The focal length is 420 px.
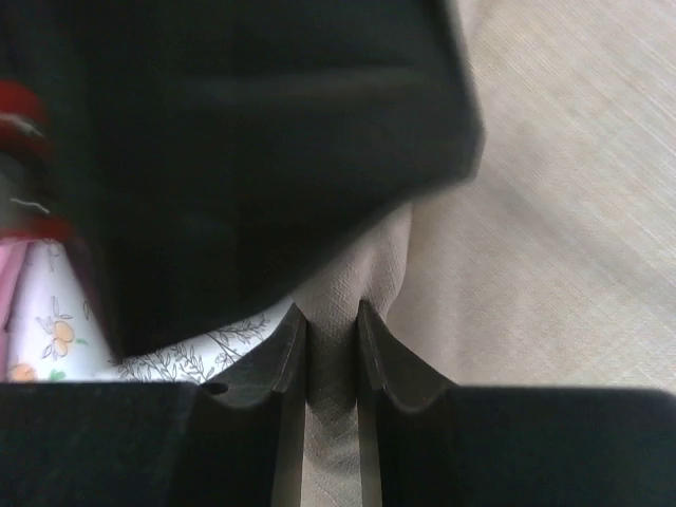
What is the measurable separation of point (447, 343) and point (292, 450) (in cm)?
8.8

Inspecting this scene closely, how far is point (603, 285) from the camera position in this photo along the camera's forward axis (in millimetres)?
133

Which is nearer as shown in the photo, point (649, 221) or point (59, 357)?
point (649, 221)

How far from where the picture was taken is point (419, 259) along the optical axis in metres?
0.15

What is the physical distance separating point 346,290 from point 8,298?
0.18 metres

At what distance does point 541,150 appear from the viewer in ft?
0.43

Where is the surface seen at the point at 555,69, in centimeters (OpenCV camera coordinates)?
(6.6, -5.8, 12.5)

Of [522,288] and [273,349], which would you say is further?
[522,288]

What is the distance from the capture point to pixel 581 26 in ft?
0.40

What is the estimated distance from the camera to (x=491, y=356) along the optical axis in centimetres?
14.8

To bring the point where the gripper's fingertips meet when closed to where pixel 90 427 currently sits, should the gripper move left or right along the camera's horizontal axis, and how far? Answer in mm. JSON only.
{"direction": "left", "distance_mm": 18}

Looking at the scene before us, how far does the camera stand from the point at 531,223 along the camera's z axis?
13.5 cm

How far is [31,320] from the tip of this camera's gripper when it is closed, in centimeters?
16.6

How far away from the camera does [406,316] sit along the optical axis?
154mm

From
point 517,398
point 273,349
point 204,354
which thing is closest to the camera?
point 517,398

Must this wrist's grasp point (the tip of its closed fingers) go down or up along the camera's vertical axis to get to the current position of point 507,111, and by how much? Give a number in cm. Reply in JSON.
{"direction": "up", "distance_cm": 6.6}

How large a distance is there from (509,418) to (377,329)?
0.08 meters

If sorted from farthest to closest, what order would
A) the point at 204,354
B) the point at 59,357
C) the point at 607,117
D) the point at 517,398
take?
the point at 59,357 → the point at 204,354 → the point at 607,117 → the point at 517,398

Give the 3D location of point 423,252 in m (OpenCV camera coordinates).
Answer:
(0.030, -0.002, 0.147)

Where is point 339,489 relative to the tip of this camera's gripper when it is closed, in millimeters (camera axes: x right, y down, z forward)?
(2, 76, 20)

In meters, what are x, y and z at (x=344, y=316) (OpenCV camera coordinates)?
(0.002, 0.018, 0.129)

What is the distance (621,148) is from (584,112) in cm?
1.6

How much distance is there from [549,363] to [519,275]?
0.109 feet

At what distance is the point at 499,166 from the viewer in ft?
0.44

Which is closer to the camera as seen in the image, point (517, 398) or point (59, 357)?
point (517, 398)

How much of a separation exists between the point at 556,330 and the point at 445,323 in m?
0.04

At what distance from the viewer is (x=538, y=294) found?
139 millimetres
